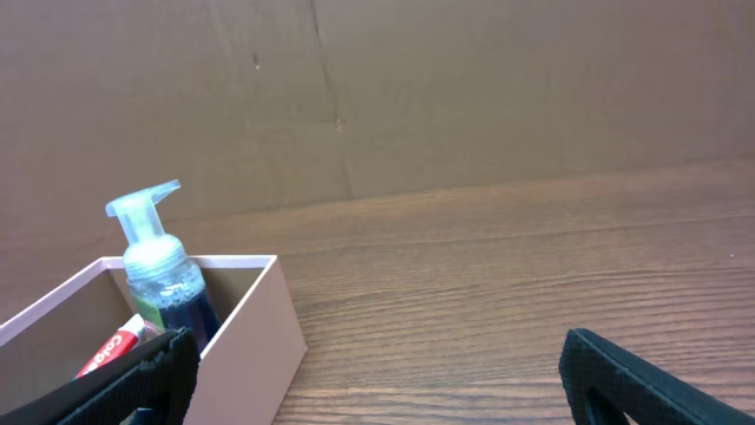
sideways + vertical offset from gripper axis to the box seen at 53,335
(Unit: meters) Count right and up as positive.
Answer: (-0.263, -0.150)
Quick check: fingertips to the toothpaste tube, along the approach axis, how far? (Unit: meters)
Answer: 0.186
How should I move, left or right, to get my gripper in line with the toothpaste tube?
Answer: left
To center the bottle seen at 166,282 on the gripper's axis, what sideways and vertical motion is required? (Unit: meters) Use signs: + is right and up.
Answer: (-0.154, -0.094)
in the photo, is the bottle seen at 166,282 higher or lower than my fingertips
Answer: higher
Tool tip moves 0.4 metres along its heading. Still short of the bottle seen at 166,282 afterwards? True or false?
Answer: false
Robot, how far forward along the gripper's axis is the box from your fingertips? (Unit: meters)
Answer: 0.166
